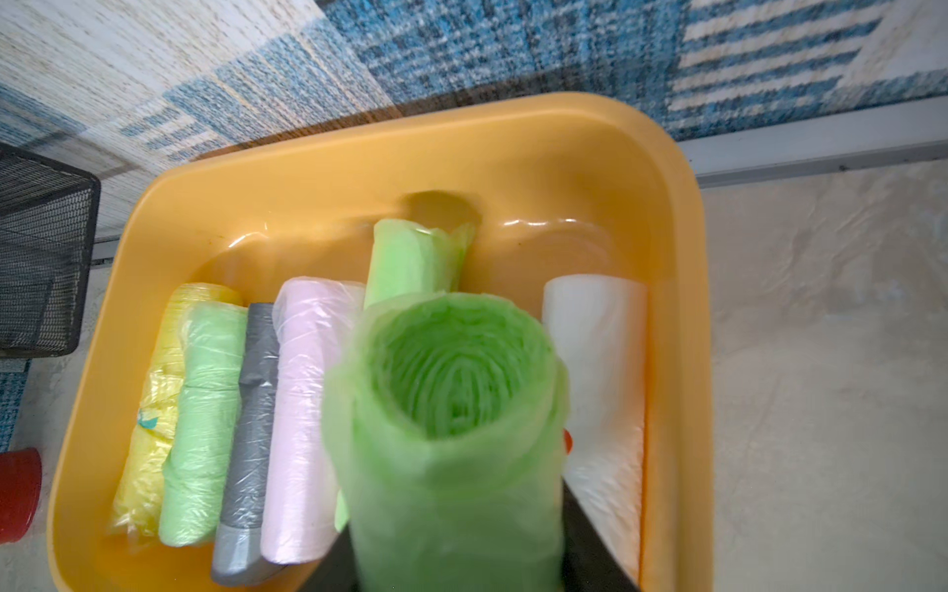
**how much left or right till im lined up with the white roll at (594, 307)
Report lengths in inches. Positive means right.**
2.0

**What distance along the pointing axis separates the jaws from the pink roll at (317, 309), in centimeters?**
9.5

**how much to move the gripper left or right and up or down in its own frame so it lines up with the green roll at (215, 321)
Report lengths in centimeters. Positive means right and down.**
(-16.2, 2.2)

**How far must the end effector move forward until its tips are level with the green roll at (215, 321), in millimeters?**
118

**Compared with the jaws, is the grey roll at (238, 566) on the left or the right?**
left

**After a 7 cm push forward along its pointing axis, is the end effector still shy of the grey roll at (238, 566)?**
no

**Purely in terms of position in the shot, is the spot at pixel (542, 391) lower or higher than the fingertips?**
higher

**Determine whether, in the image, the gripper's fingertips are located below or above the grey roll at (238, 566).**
above

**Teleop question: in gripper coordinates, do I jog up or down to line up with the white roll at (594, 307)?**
up

